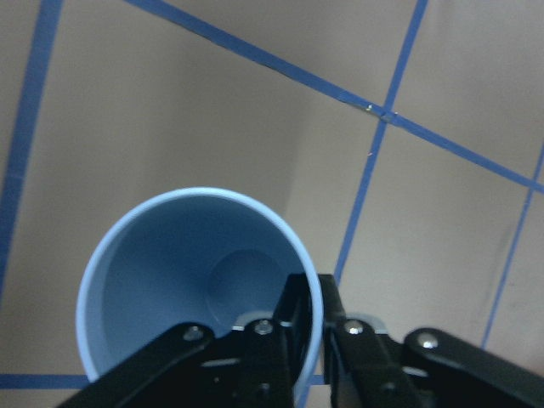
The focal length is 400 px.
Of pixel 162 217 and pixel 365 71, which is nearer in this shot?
pixel 162 217

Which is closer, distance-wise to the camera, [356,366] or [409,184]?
[356,366]

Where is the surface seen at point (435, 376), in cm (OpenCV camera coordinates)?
(3.9, 4.3, 9.8)

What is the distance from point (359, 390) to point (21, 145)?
21.9 centimetres

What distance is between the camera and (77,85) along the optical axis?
22.4 cm

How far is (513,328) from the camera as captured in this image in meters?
0.495

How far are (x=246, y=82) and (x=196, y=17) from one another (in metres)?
0.051

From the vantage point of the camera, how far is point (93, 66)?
0.225 metres

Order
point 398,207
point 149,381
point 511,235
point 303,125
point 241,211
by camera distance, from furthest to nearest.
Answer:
point 511,235 → point 398,207 → point 303,125 → point 241,211 → point 149,381

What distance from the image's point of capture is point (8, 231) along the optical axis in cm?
22.2

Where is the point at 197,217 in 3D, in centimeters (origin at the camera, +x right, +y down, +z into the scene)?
(-3.4, 0.6, 16.6)

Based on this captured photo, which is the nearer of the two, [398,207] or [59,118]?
[59,118]

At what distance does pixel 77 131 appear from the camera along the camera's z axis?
228mm

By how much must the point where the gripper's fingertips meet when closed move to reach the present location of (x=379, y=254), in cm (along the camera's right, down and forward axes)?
(8.0, 0.9, 20.2)

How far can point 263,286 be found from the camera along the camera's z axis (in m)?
0.223

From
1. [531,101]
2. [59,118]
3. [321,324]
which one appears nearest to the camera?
[321,324]

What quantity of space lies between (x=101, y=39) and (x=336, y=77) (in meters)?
0.164

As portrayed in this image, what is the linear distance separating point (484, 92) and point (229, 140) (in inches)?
10.62

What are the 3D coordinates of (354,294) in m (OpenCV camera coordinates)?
(0.067, 0.082, 0.356)

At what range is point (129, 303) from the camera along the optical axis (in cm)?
16.1

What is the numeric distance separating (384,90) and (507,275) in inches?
11.39

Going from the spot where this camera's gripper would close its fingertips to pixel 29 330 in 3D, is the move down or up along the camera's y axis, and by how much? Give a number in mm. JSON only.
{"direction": "down", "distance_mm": 38}

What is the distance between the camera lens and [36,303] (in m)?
0.236

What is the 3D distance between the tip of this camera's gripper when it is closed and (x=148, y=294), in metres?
0.069

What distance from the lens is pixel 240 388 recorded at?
8.2 centimetres

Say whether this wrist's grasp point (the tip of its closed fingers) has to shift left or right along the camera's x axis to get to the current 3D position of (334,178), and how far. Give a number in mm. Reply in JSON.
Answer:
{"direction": "right", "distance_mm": 33}

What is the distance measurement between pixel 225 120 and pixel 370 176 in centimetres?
13.8
